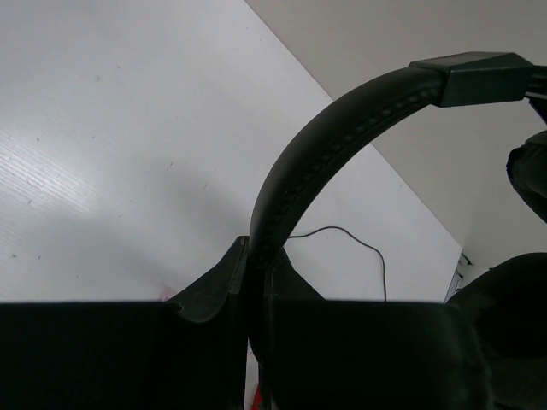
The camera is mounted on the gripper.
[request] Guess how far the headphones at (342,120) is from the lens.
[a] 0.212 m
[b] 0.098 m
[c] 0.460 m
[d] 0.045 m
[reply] b
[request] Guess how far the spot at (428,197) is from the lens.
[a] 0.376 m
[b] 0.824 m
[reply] b
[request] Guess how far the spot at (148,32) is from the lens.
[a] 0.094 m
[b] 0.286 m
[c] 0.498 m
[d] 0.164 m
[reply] c
